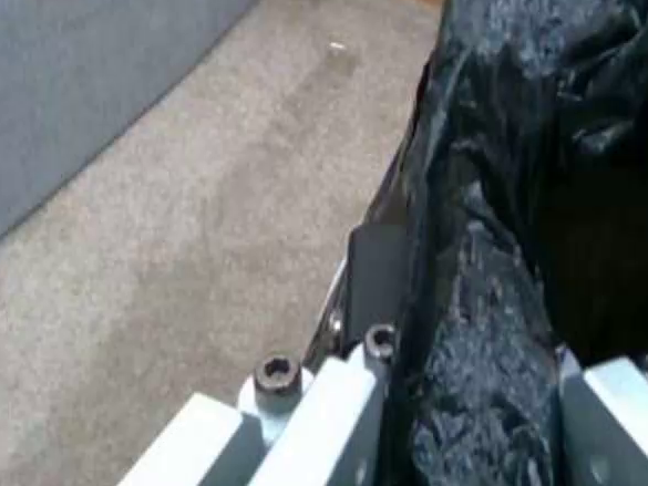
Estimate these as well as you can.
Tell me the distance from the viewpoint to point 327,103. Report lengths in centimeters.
71.5
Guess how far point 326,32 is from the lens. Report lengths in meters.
0.804
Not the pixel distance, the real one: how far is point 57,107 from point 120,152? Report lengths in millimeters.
89
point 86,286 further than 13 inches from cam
yes
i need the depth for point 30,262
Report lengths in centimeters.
52.3
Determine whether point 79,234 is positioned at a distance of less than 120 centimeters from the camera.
yes
